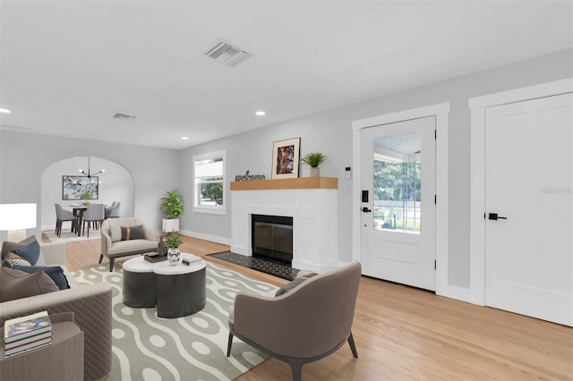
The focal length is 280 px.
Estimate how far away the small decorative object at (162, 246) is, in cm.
338.3
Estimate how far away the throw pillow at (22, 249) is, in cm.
251.8
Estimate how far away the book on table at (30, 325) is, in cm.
132.1
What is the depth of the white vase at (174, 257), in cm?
295.7
